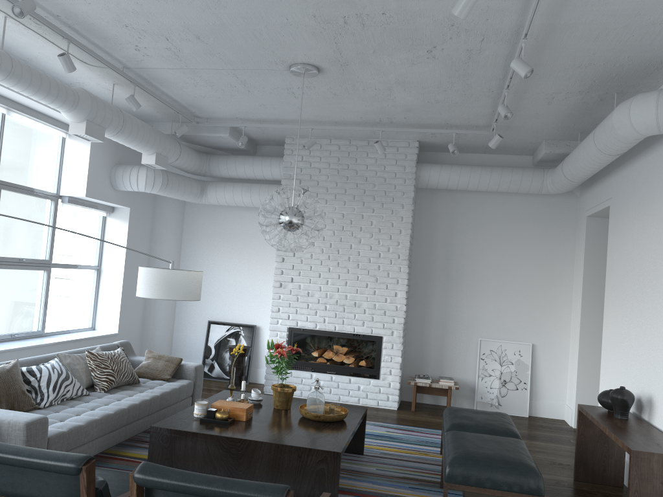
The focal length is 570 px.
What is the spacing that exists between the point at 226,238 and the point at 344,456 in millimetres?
3943

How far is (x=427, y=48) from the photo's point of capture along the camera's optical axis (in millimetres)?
4210

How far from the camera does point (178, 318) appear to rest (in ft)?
26.1

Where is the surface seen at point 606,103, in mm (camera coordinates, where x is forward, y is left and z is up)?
(5079, -2437, 1280)

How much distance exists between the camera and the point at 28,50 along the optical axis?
194 inches

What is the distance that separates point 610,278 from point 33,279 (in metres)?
24.5

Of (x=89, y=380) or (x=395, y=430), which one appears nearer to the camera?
(x=89, y=380)

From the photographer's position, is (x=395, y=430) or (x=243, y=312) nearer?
(x=395, y=430)

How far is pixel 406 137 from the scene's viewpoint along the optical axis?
22.4ft

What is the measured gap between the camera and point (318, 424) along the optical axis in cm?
424

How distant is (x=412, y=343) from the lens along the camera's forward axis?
7360mm

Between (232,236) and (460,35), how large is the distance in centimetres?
474

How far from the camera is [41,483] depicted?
2.41 metres

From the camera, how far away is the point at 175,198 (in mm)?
7256

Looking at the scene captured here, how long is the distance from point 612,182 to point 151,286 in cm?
453

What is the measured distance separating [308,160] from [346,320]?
6.64 ft

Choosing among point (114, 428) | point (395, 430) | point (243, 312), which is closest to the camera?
point (114, 428)

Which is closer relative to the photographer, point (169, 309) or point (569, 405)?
point (569, 405)

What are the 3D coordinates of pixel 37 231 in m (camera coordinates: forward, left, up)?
(24.59, 12.57, 0.73)

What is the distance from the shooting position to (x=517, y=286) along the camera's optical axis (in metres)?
7.17

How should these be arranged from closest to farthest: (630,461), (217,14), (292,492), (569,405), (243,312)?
(292,492)
(630,461)
(217,14)
(569,405)
(243,312)

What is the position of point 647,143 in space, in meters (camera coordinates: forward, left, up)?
(4.80, -2.64, 0.87)

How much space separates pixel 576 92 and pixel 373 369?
3752 millimetres
